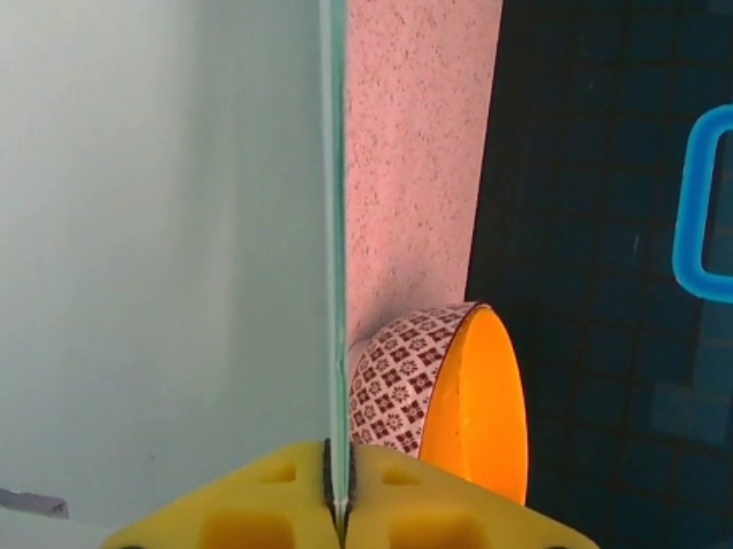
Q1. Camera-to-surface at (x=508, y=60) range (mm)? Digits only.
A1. 487

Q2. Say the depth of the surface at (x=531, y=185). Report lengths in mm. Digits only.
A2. 483

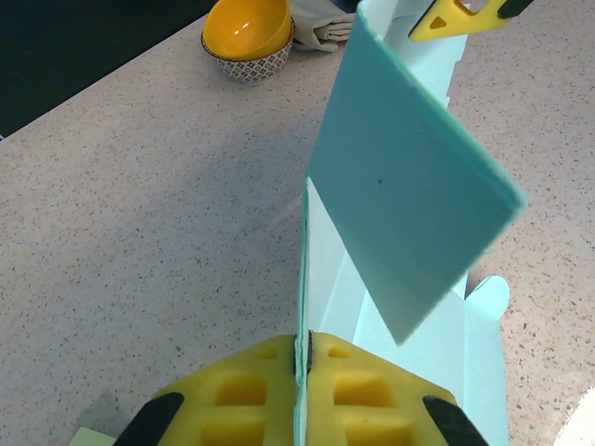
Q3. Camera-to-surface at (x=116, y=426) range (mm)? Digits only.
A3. 300

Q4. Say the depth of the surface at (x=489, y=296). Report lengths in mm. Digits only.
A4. 309

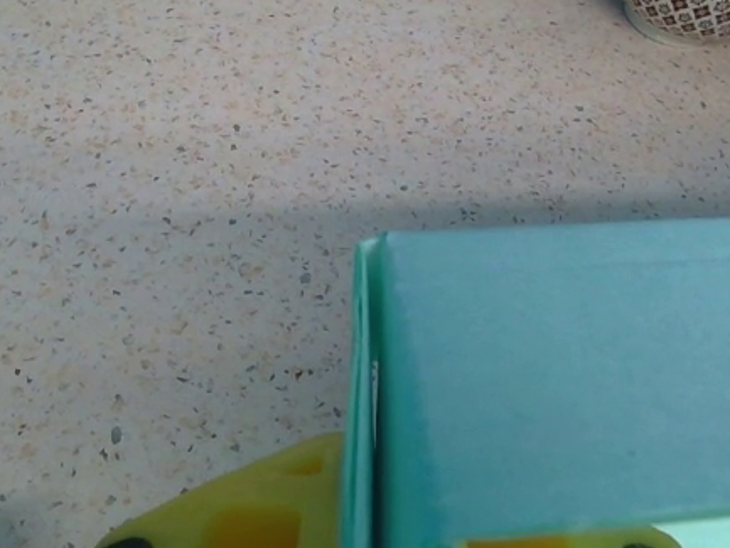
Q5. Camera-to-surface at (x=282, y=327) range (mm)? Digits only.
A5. 241

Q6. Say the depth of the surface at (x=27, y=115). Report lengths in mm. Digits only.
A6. 282

